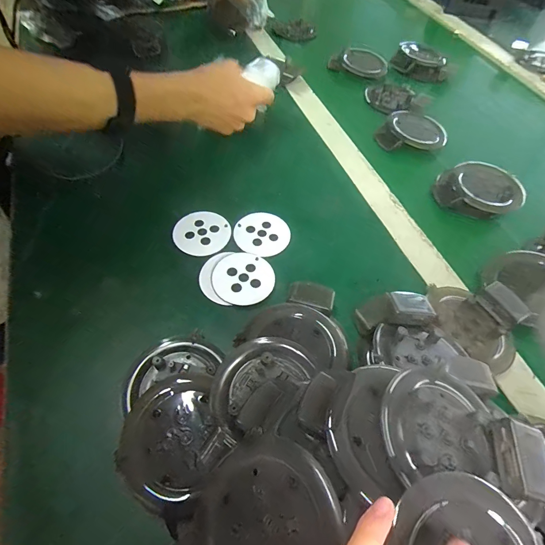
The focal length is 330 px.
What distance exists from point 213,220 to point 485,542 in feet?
1.106

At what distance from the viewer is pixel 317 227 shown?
38.6 cm

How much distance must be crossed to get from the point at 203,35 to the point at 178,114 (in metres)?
0.378

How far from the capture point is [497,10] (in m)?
0.733

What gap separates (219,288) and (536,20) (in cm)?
103.2

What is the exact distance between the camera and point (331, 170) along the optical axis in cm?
43.8

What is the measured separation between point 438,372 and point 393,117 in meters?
0.408

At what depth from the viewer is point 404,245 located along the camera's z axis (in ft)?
1.227

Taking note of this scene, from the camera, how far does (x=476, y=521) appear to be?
17.8 cm

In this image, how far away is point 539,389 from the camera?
297mm

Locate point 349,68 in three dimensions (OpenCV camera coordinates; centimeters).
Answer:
(13.8, -36.5, 59.8)

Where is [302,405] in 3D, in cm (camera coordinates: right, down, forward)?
(2.1, 9.2, 23.0)

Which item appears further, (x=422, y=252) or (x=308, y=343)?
(x=422, y=252)

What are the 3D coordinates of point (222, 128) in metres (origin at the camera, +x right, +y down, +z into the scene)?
(-0.065, -0.188, 0.434)

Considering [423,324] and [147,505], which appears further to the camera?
[423,324]

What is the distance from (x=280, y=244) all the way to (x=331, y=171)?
140mm

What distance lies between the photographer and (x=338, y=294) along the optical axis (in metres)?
0.344

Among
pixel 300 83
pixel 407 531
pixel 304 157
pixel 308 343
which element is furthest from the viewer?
pixel 300 83

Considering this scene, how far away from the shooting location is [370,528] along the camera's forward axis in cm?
14.3

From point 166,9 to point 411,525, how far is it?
2.820 feet

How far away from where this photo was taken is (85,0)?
22.76 inches

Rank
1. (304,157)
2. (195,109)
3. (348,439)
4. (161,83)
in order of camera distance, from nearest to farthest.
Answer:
(348,439), (161,83), (195,109), (304,157)

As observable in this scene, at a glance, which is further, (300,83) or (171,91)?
(300,83)
